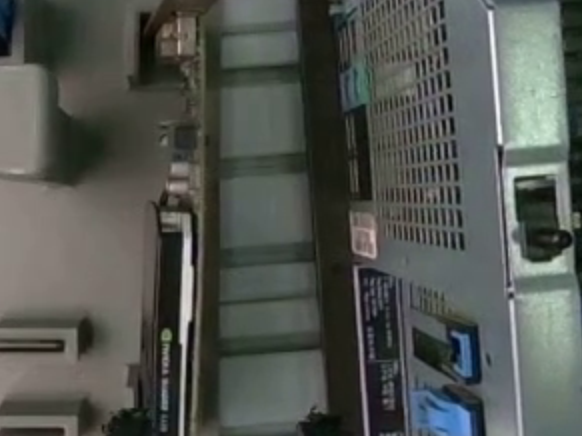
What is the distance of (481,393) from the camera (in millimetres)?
212

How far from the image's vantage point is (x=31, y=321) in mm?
328

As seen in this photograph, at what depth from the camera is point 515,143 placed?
189 millimetres

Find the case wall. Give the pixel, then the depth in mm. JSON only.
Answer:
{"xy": [445, 121], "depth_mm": 224}

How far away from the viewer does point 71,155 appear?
33.0cm

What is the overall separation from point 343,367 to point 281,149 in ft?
0.320

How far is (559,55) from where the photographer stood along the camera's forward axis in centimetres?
19.0

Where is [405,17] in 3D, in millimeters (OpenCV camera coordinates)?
(34, -61, 247)

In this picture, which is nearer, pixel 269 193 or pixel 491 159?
pixel 491 159

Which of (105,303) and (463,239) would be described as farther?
(105,303)

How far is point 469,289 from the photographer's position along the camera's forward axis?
8.42 inches

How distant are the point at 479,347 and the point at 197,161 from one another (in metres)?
0.109

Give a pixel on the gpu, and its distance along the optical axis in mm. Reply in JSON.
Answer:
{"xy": [175, 323], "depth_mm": 266}

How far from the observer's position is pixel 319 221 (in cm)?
33.7

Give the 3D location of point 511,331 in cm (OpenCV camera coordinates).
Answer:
(5.0, 2.6, 19.1)

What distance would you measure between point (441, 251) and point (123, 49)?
17.2cm

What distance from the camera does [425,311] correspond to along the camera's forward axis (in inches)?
11.68

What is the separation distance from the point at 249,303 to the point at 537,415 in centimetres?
17.7
